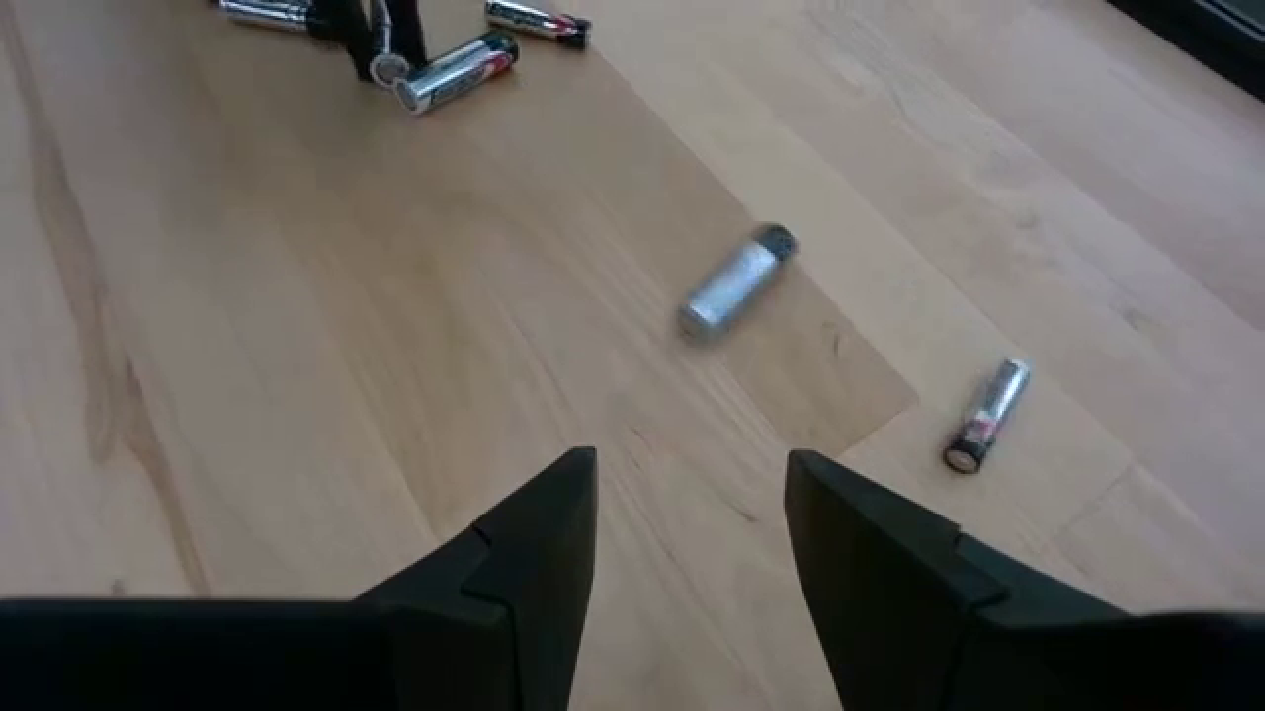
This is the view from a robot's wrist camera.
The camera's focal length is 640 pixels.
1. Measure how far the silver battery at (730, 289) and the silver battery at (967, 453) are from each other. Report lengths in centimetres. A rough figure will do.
9 centimeters.
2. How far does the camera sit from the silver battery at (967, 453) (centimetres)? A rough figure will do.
19 centimeters.
